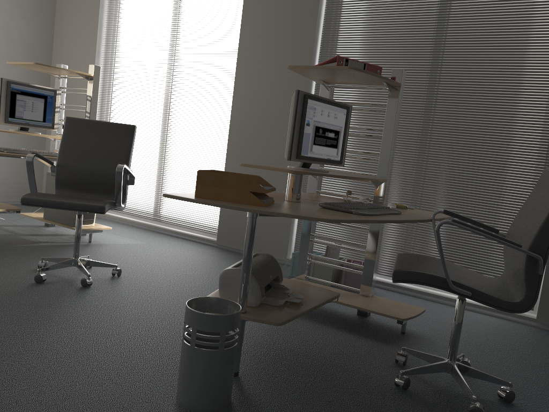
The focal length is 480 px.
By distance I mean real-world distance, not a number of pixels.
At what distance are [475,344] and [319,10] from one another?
2918mm

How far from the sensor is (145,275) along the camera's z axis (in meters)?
3.38

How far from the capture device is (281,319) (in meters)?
1.97

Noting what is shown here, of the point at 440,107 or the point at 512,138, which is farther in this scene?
the point at 440,107

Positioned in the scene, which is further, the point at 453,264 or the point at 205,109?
the point at 205,109

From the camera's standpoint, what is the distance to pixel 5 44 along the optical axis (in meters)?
5.38

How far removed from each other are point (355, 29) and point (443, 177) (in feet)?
4.74

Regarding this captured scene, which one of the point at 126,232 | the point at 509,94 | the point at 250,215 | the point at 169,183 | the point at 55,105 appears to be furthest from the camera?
the point at 169,183

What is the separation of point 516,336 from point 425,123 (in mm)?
1673

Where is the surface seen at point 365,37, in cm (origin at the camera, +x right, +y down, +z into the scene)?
(75, -140, 395)

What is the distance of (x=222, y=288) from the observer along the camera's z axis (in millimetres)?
2093

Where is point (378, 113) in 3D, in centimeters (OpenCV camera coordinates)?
(86, -76, 391)

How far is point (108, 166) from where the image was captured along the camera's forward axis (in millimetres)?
3278

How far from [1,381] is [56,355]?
27 cm

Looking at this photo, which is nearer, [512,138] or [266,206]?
[266,206]

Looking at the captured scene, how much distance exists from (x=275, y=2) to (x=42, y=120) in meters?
2.32

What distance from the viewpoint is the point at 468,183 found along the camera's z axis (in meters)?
3.58

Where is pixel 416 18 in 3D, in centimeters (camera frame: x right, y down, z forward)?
(111, -147, 374)

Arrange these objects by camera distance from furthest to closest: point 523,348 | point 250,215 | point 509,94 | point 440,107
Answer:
point 440,107 → point 509,94 → point 523,348 → point 250,215

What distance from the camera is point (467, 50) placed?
3.56 metres

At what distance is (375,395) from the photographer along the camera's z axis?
2006 mm

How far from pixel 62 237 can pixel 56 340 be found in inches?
91.5

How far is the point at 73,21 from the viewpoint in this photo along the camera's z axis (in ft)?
18.6
